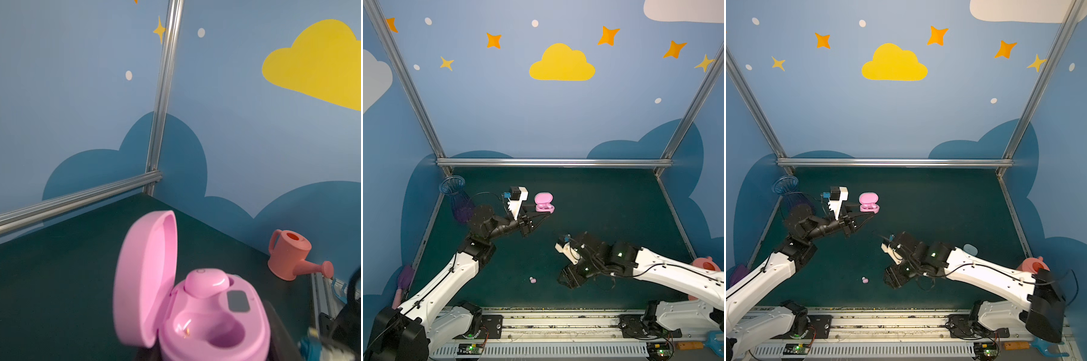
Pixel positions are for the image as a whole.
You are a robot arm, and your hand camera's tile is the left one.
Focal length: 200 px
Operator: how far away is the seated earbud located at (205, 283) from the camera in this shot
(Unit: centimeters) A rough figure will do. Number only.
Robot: 9
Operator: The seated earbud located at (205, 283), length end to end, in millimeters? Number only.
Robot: 19
